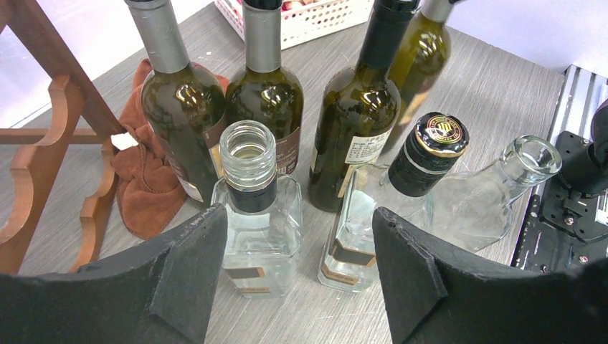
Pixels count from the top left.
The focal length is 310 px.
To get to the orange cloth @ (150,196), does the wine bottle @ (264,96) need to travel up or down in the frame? Down.
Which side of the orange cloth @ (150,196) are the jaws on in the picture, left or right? Right.
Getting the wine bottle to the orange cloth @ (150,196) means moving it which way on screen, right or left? Left.
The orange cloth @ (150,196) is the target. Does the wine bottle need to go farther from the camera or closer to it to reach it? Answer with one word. Farther.
